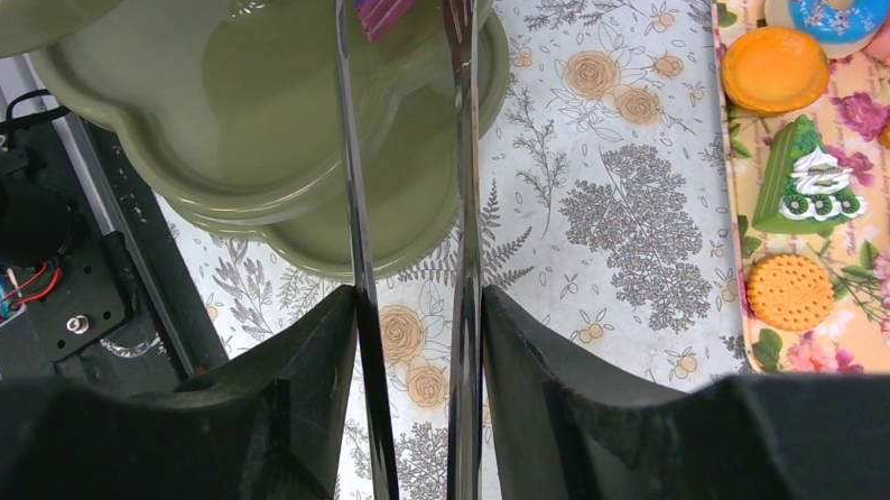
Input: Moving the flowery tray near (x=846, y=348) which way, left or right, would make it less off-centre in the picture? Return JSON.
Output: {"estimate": "left"}
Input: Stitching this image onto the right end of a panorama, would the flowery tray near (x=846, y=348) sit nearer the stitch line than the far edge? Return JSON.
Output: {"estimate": "no"}
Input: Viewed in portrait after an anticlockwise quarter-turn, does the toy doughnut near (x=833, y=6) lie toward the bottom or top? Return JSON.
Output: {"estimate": "top"}
